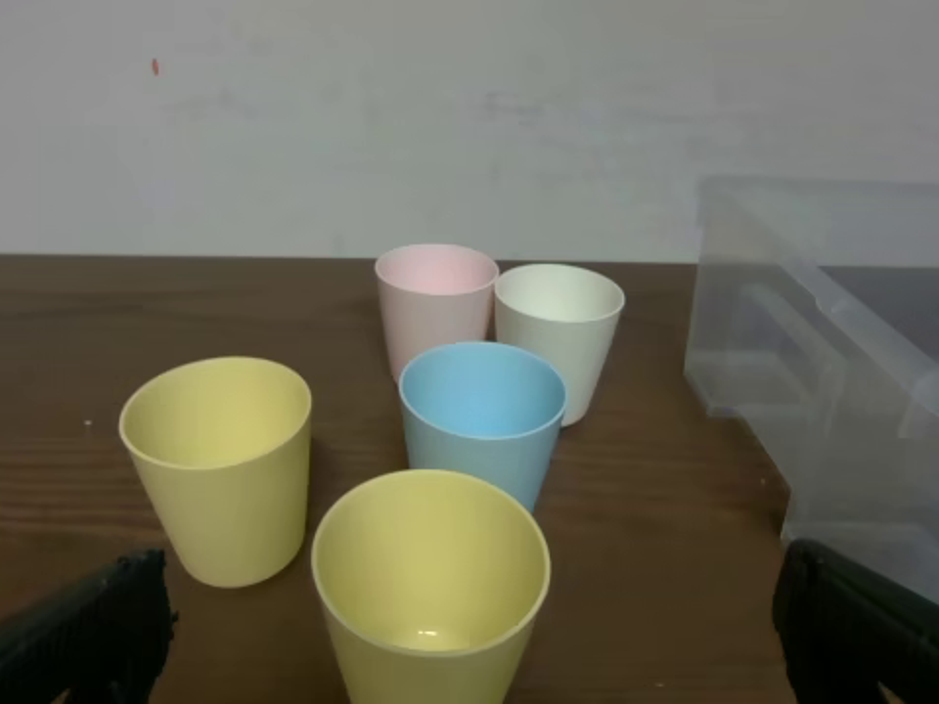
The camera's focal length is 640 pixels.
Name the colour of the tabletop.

Dark brown

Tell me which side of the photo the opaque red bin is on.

The bin is on the right side, but it is clear plastic rather than opaque red.

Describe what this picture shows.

Five pastel cups stand on a wooden surface beside a clear plastic bin, with a pale wall behind them and dark gripper fingers at the lower edges.

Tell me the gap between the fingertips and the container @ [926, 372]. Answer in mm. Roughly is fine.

209 millimeters

